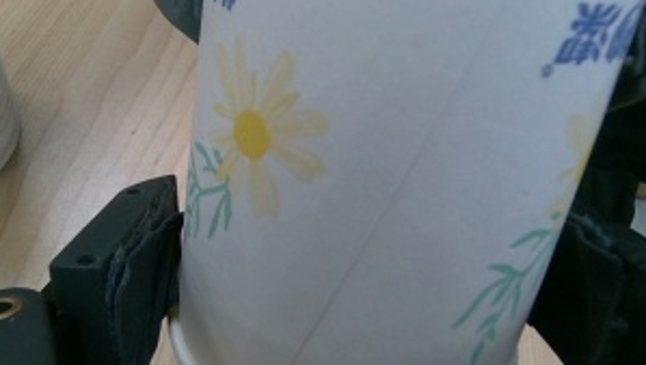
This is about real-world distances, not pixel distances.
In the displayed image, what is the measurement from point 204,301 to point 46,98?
6.49 inches

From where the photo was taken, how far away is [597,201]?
0.32 meters

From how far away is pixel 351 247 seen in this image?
6.2cm

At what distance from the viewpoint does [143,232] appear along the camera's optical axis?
77 mm

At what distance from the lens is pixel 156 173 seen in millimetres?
191

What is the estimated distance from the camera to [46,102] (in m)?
0.19

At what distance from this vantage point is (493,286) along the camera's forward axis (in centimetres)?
6.7

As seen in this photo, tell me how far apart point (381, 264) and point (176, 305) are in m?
0.05

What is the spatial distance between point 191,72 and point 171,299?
0.16 m

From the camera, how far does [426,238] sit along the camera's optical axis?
0.06 m

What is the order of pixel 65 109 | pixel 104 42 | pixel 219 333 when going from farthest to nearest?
pixel 104 42
pixel 65 109
pixel 219 333

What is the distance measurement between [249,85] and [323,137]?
0.47 inches

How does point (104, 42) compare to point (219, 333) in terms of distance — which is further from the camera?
point (104, 42)

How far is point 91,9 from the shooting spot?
0.753ft

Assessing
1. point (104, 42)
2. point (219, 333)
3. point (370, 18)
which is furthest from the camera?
point (104, 42)

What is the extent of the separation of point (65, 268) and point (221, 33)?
0.04 m

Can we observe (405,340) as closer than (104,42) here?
Yes

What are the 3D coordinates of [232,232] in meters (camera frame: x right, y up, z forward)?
(-0.013, -0.007, 0.068)

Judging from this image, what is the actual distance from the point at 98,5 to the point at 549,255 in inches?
9.41

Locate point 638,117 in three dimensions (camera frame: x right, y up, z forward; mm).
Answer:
(223, 46, 348)

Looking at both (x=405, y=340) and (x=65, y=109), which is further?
(x=65, y=109)

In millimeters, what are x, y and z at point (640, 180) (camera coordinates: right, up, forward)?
(223, 1, 343)

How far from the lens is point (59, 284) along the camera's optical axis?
6.5cm
